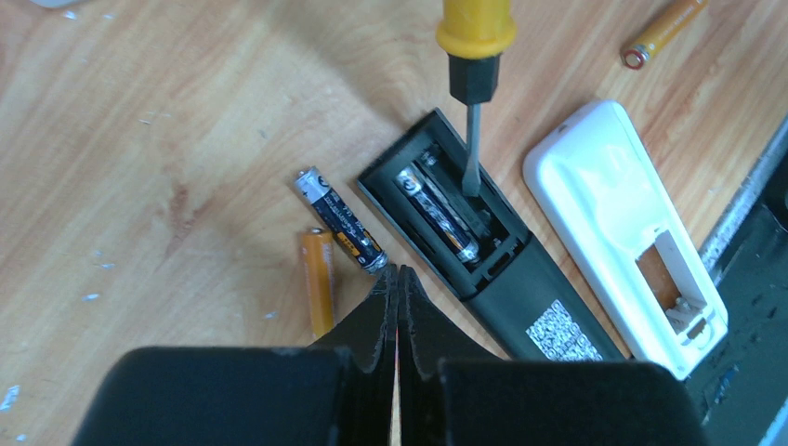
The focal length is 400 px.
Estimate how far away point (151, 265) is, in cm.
12.8
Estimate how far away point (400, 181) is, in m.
0.14
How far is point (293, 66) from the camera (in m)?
0.13
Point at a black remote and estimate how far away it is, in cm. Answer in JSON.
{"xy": [534, 288], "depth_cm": 15.6}
